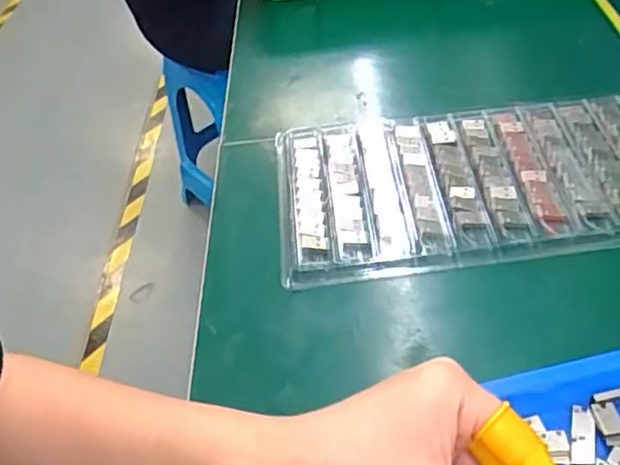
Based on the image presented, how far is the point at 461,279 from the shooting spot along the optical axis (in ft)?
1.388

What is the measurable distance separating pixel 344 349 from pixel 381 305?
4.0cm

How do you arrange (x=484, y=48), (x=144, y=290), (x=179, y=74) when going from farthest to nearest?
(x=144, y=290) → (x=179, y=74) → (x=484, y=48)

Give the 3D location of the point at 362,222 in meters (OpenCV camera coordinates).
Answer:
(0.038, -0.008, 0.465)

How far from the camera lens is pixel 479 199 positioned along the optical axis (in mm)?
459

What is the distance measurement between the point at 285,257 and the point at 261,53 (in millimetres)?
318

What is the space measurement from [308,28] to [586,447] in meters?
0.561

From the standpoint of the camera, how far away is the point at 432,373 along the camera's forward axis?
0.254 metres

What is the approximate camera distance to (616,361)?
0.333 meters

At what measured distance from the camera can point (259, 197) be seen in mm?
492

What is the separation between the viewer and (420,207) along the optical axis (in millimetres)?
460

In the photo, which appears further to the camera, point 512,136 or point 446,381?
point 512,136

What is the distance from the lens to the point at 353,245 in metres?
0.446

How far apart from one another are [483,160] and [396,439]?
11.83 inches

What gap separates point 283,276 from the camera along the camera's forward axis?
0.435m

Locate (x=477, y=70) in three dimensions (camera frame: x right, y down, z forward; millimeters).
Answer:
(179, -172, 672)

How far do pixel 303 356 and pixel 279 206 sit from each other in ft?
0.411

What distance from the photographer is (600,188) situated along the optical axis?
44.9 cm

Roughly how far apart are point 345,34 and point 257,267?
355mm

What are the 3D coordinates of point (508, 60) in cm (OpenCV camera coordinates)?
(20.4, -17.7, 64.7)

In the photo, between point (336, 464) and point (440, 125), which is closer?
point (336, 464)

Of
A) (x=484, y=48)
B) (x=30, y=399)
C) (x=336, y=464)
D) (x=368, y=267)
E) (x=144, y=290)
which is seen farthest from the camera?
(x=144, y=290)
